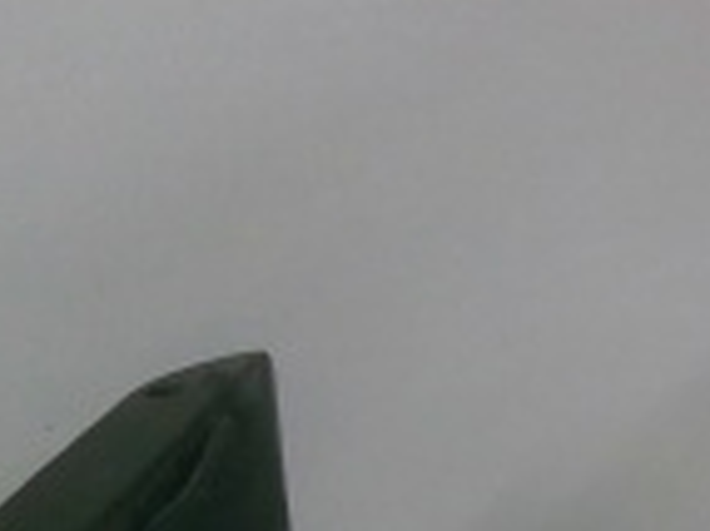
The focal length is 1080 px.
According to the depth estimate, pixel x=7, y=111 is 193 mm from the camera.
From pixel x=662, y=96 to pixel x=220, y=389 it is 130 mm.
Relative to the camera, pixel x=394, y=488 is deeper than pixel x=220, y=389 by 58 mm.
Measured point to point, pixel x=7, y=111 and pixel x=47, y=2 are 27 mm apart.
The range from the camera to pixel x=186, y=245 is 175 mm.
